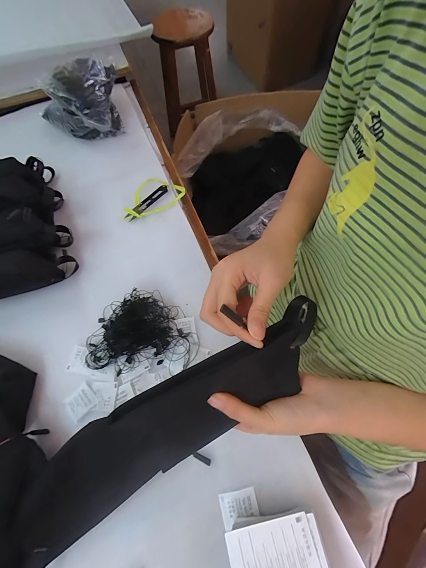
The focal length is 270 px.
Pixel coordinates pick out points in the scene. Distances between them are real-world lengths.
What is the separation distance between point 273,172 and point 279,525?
102.7 centimetres

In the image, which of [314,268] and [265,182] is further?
[265,182]

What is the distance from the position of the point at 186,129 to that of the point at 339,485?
0.979 m

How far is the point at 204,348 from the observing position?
40.2 cm

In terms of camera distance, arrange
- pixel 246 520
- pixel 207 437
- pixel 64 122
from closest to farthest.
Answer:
pixel 207 437 < pixel 246 520 < pixel 64 122

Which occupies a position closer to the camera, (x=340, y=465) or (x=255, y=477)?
(x=255, y=477)

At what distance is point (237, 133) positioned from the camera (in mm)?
1021

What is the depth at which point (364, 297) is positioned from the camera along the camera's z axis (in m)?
0.260

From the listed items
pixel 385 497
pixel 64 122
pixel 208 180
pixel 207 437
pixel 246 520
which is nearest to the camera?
pixel 207 437

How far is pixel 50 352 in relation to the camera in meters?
0.418

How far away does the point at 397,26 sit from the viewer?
18.2 cm

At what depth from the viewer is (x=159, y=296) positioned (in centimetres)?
42.1

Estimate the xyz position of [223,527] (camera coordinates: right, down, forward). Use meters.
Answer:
(0.012, 0.282, 0.308)

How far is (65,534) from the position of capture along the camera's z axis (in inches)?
11.83

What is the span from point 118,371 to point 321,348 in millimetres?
282

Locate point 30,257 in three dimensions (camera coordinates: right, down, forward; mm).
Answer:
(-294, -43, 430)

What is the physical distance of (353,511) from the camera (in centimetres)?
37.7

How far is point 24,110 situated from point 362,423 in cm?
91.2

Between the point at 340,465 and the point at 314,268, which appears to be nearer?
the point at 314,268

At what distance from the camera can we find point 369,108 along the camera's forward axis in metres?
0.214

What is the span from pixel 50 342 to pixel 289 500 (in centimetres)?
40.3

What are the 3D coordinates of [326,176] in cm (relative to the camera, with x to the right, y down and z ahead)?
(14.2, -13.4, 33.1)

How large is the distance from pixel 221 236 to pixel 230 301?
407mm
